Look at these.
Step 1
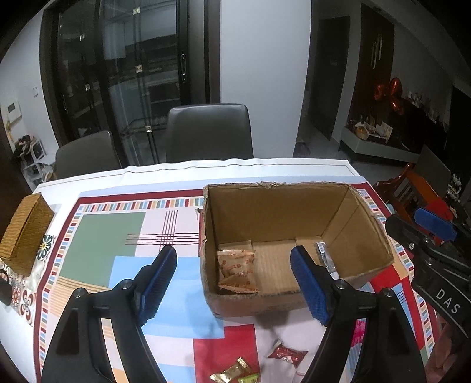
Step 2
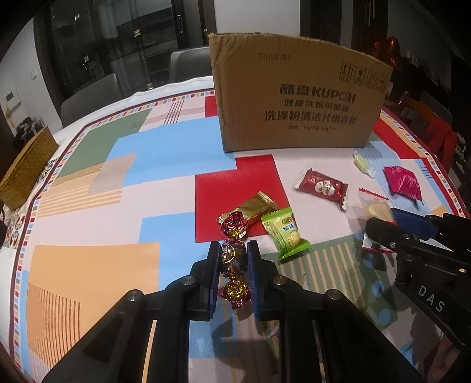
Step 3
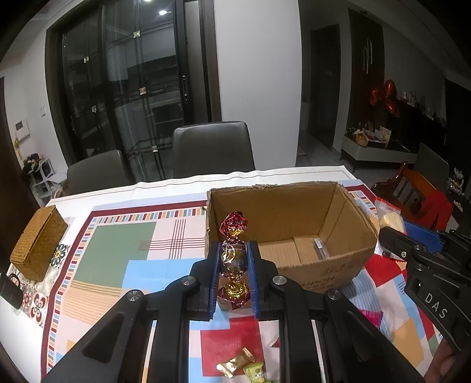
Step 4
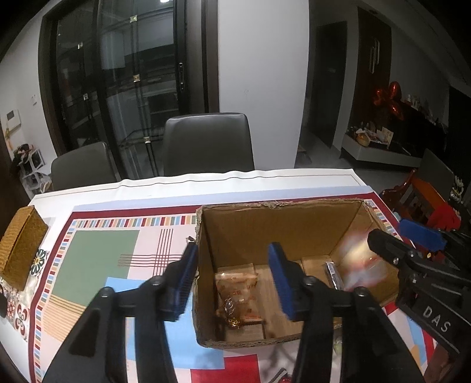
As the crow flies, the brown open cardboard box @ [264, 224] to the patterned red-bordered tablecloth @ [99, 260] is 35.5 centimetres.
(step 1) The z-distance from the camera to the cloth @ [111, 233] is 35.6 centimetres.
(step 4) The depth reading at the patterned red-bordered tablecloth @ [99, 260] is 30.2 centimetres.
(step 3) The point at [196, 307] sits 6.4 centimetres from the camera.
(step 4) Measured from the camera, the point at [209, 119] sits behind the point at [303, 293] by 64.0 centimetres.
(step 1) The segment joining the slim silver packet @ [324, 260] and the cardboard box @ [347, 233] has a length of 6.6 centimetres.
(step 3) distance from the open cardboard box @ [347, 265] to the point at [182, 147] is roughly 81.5 centimetres
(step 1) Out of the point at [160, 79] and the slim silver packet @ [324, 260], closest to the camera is the slim silver packet @ [324, 260].
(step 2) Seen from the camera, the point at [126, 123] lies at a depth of 34.6 centimetres.
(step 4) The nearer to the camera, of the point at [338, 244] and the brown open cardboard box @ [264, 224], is the brown open cardboard box @ [264, 224].
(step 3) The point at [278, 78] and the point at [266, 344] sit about 137.6 centimetres from each other.
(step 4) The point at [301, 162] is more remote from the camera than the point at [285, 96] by 56.5 centimetres.
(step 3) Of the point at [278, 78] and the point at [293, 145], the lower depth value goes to the point at [278, 78].
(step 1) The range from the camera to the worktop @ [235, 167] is 54.4 centimetres.
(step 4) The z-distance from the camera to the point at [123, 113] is 110.2 centimetres.
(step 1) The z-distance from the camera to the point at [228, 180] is 50.1 centimetres.
